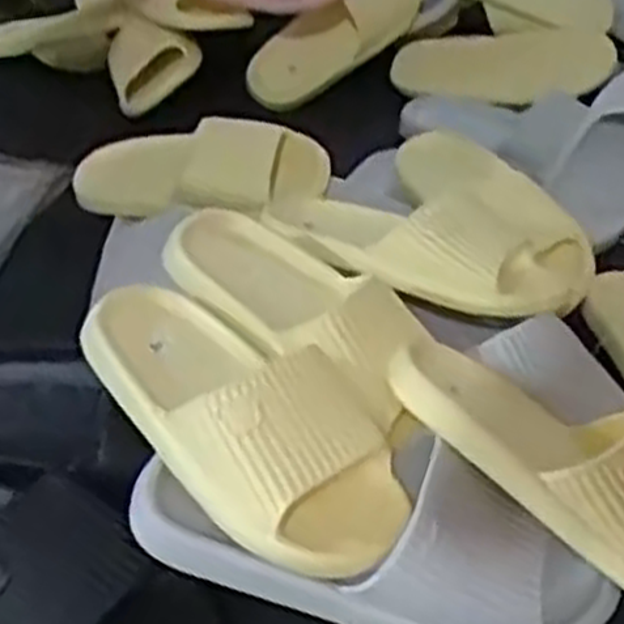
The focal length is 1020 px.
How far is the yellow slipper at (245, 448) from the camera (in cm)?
63.2
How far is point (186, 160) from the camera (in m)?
0.90
